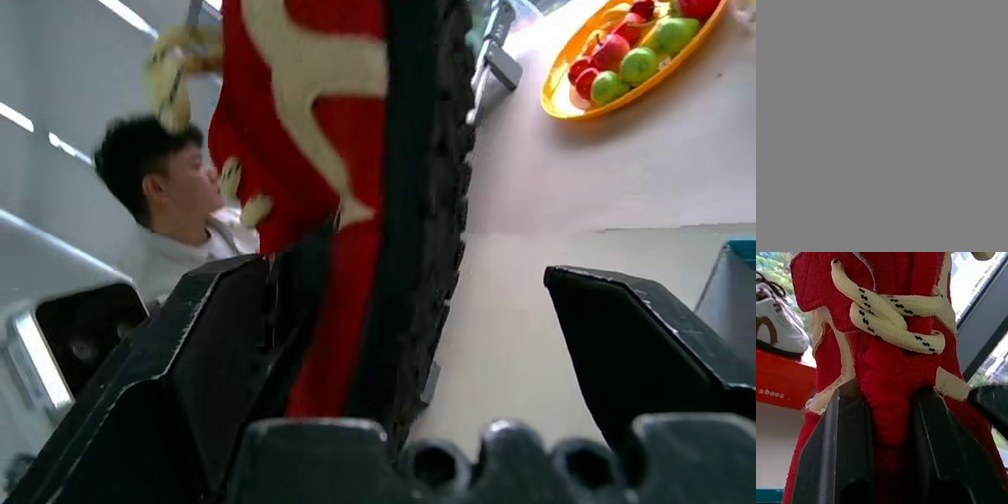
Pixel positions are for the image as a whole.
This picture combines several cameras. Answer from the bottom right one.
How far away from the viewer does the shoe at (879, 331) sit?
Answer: 84 mm.
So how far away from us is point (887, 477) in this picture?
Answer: 71 mm.
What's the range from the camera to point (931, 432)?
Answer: 67 mm.
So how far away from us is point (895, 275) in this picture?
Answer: 97 mm.
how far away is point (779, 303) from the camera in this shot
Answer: 406 mm.
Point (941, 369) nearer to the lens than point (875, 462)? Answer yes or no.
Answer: No.
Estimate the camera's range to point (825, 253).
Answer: 100 mm.
